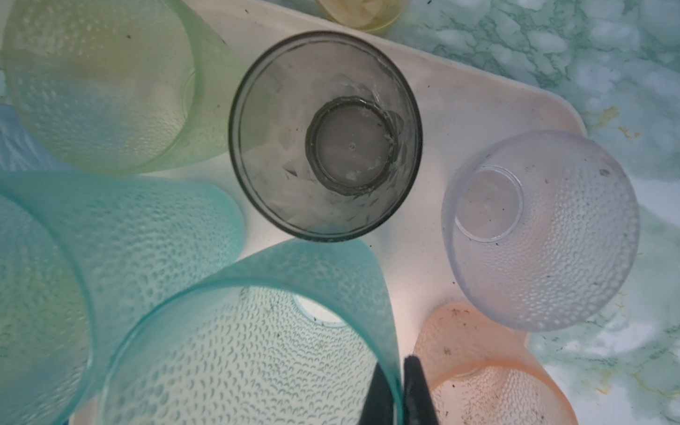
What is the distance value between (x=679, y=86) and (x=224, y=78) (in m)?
0.253

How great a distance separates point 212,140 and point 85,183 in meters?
0.043

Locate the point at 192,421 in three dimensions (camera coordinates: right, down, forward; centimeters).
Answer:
(-4.3, 5.9, 10.8)

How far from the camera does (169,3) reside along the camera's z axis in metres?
0.119

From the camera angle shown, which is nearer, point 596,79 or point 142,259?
point 142,259

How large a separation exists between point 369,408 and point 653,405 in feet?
0.822

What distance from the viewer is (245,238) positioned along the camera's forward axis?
21.5 centimetres

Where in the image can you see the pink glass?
(501,410)

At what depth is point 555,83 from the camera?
17.0 centimetres

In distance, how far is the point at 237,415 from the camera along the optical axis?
4.60 inches

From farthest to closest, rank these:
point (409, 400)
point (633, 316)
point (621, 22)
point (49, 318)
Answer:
point (633, 316) > point (621, 22) > point (49, 318) > point (409, 400)

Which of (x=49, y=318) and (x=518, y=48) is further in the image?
(x=518, y=48)

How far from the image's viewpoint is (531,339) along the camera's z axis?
0.640ft

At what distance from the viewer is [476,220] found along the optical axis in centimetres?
18.5

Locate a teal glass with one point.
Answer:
(239, 385)

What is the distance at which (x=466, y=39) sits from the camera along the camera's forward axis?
175 millimetres

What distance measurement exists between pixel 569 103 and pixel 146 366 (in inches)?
8.43

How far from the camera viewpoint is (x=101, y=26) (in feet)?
0.421

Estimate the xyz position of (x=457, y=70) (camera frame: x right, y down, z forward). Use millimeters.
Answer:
(69, -78, 171)
